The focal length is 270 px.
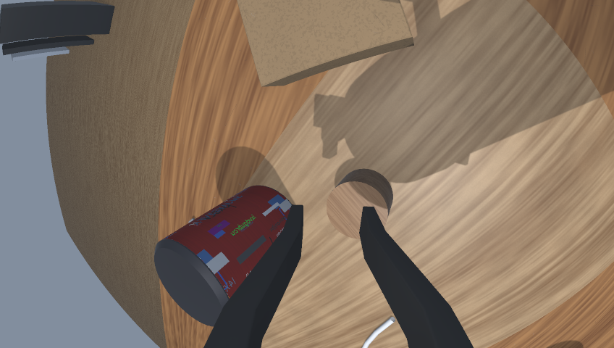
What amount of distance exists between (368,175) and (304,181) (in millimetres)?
59

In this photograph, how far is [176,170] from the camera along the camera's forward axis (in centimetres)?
28.9

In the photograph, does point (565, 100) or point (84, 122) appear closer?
point (565, 100)

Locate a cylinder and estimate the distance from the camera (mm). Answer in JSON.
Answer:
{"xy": [358, 196], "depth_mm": 172}

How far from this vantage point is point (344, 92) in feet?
0.598

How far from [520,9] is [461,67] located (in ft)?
0.213

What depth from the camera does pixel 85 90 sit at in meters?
1.752

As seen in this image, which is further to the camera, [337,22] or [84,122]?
[84,122]

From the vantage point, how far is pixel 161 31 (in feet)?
3.827

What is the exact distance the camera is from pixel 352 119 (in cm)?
18.6

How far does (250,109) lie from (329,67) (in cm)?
8.3

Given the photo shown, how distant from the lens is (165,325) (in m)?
0.513

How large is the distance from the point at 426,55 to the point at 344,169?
0.103 meters

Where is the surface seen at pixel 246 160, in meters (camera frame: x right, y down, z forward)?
(-0.055, -0.012, 0.239)

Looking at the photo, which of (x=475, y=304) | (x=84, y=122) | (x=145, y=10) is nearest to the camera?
(x=475, y=304)

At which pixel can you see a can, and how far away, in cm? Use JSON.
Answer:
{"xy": [219, 250], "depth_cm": 15.2}

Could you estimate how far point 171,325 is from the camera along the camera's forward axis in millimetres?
491

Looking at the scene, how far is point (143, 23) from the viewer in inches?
47.66

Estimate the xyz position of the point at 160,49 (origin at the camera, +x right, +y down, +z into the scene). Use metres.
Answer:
(-0.810, -0.686, 1.204)
